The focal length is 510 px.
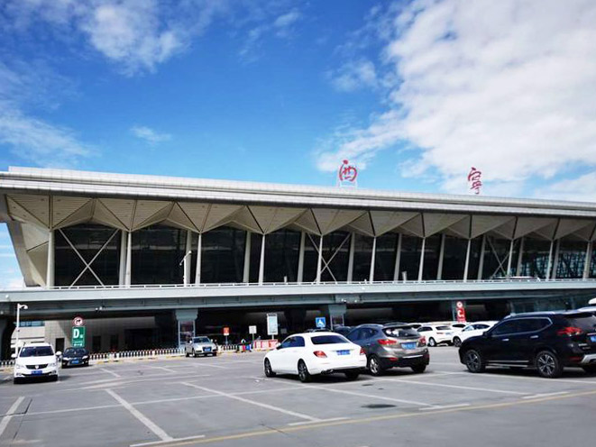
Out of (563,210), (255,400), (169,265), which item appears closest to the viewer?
(255,400)

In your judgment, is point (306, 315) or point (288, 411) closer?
point (288, 411)

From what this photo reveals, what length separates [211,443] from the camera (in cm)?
760

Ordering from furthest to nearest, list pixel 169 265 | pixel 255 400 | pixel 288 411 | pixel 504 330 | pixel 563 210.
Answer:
pixel 563 210
pixel 169 265
pixel 504 330
pixel 255 400
pixel 288 411

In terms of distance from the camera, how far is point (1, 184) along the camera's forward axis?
135 ft

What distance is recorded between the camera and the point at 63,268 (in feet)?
178

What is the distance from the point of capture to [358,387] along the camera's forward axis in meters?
13.8

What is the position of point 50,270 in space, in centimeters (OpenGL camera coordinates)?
(-2281, -437, -4755)

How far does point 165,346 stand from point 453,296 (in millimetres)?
32171

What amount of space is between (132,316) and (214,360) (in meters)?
34.4

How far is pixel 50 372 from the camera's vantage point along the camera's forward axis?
21658 mm

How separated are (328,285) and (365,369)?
35.6 meters

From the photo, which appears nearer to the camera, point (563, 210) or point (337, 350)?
point (337, 350)

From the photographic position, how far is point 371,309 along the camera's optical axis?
7231 centimetres

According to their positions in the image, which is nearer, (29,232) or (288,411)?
(288,411)

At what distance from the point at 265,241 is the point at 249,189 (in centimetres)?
833

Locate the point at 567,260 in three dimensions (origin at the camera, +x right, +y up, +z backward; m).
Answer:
(40.60, -5.64, -77.07)

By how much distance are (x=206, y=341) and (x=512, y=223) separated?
4581 centimetres

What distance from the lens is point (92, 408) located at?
487 inches

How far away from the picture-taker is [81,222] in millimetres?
50600

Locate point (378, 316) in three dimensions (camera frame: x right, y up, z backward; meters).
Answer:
(11.48, -13.35, -73.37)

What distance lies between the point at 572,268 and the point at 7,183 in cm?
7501

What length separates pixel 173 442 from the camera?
780 centimetres
